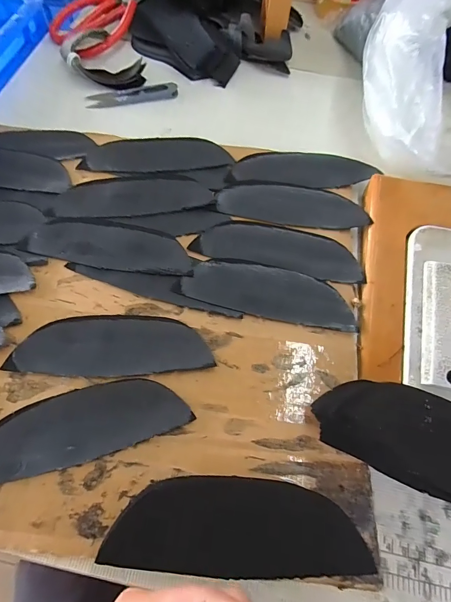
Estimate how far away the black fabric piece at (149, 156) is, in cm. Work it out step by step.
Edges: (83, 158), (229, 153)
True size ~ 14.7 cm
Size in pixels = sqrt((229 - 83)**2 + (158 - 153)**2) = 146 px
Focal length ~ 360 px
Distance = focal length * true size / size in pixels = 360 * 14.7 / 146 = 36.2 cm
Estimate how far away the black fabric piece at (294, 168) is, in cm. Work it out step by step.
Edges: (235, 163), (379, 173)
True size ~ 14.4 cm
Size in pixels = sqrt((379 - 235)**2 + (173 - 163)**2) = 144 px
Distance = focal length * true size / size in pixels = 360 * 14.4 / 144 = 36.0 cm
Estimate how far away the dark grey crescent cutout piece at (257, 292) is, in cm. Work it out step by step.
Edges: (180, 281), (354, 316)
True size ~ 14.5 cm
Size in pixels = sqrt((354 - 180)**2 + (316 - 281)**2) = 177 px
Distance = focal length * true size / size in pixels = 360 * 14.5 / 177 = 29.5 cm
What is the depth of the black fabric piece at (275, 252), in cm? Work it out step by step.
Edges: (193, 241), (362, 274)
True size ~ 15.2 cm
Size in pixels = sqrt((362 - 193)**2 + (274 - 241)**2) = 172 px
Distance = focal length * true size / size in pixels = 360 * 15.2 / 172 = 31.8 cm
